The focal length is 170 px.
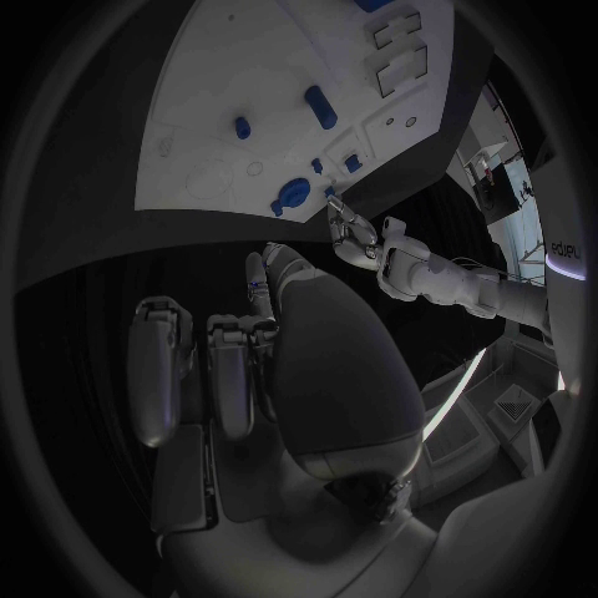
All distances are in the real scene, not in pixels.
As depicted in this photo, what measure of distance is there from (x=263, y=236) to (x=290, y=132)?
0.294m

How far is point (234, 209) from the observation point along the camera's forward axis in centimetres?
26.7

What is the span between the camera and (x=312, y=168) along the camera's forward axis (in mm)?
249

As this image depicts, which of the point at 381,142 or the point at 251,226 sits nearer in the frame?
the point at 381,142

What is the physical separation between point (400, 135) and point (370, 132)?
8.0 centimetres

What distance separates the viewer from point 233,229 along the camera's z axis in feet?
1.085

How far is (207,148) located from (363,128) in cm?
21.4

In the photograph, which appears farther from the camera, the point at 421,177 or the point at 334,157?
the point at 421,177

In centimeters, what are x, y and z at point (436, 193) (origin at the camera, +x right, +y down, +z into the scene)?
(116.1, -69.1, 97.8)

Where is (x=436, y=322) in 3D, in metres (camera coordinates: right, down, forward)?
(0.969, 0.127, 0.903)

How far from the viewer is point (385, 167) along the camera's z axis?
316 mm

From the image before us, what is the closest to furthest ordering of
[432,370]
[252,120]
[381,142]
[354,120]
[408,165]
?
[252,120] → [354,120] → [381,142] → [408,165] → [432,370]

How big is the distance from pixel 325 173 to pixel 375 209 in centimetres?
44.2

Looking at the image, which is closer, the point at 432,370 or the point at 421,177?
the point at 421,177

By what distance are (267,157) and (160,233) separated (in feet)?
0.643

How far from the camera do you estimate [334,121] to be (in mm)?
113

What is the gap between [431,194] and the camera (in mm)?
1023

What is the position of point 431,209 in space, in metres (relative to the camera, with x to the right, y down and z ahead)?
(1.140, -0.595, 1.048)

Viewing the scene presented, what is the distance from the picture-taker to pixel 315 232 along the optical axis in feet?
1.975

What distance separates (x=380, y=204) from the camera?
0.571 meters

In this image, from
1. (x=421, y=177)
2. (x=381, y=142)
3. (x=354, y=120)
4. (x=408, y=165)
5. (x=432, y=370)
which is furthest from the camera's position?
(x=432, y=370)

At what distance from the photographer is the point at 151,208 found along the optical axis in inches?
6.25

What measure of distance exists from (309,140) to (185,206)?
0.188 meters
